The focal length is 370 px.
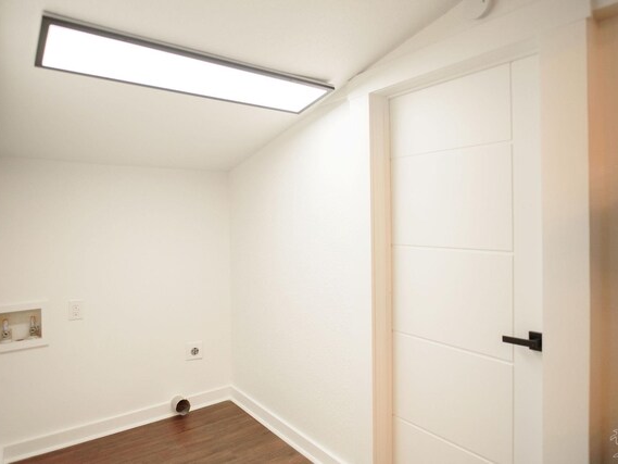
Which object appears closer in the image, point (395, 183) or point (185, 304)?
point (395, 183)

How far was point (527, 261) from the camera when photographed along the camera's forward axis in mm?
1427

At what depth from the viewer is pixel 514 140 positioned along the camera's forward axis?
57.6 inches

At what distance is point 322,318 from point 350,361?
1.11ft

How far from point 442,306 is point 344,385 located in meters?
0.83

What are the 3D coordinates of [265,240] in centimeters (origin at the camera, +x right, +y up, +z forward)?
(-34, -7, 293)

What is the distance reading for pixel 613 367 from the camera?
1210 mm

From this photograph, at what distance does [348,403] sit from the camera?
7.13 feet

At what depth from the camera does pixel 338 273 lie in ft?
7.39

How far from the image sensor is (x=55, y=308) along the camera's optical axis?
2717 millimetres

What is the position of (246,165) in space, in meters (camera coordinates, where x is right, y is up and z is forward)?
(-0.53, 0.56, 3.18)

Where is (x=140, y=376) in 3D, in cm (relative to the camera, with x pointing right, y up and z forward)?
(-132, -114, 300)

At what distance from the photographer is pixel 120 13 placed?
1.43 metres

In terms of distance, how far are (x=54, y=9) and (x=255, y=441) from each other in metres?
2.67

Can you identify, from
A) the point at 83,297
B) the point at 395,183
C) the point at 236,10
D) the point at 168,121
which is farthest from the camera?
the point at 83,297

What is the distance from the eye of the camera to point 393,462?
1987mm

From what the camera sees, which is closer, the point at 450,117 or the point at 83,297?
the point at 450,117

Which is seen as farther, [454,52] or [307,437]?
[307,437]

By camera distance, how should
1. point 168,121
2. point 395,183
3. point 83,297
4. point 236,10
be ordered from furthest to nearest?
point 83,297 → point 168,121 → point 395,183 → point 236,10

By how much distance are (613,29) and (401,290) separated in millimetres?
1342

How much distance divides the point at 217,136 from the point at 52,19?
4.22ft

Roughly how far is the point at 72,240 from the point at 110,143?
80cm

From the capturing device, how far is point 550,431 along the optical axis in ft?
4.20
